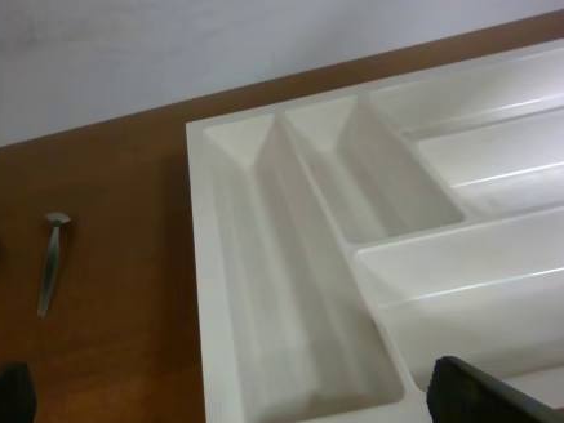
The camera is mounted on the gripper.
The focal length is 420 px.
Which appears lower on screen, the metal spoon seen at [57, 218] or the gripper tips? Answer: The gripper tips.
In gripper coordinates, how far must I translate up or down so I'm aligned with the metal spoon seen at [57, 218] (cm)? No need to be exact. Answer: Down 10 cm.
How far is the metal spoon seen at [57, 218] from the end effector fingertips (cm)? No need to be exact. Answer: 38 cm.
